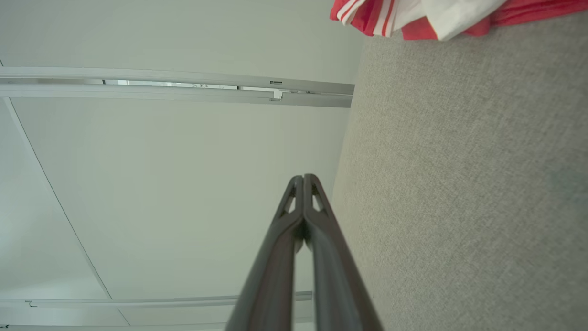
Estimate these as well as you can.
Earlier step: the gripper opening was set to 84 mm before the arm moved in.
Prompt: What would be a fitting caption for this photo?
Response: A robot gripper hovers near a grey surface with red and white fabric on it.

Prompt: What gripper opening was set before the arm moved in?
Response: 84 mm

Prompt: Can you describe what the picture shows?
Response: A dark two-fingered gripper points toward a grey textured surface with red and white striped fabric at its edge, beside pale wall panels, in a view that appears turned sideways.

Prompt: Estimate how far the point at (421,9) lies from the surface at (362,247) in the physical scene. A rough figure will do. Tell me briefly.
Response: About 262 millimeters.

